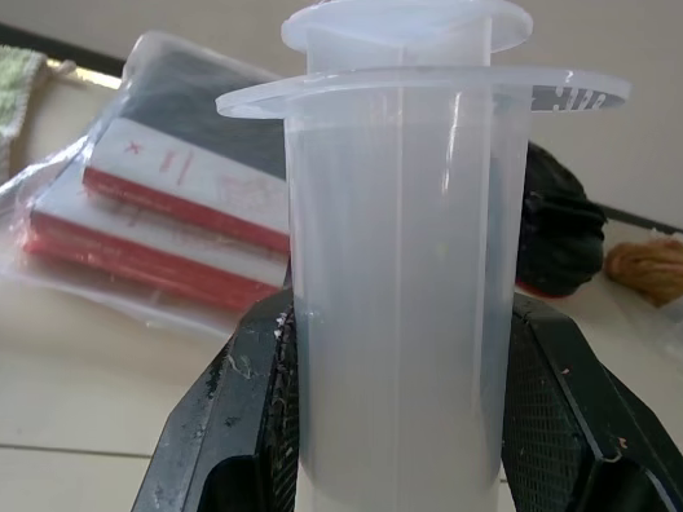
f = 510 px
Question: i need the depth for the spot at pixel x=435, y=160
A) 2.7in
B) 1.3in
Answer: A

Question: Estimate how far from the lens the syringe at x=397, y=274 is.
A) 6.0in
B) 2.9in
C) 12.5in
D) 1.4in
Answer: B

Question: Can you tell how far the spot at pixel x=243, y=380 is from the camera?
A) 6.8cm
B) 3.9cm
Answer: A

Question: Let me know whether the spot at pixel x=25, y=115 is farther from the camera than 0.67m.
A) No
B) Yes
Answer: A

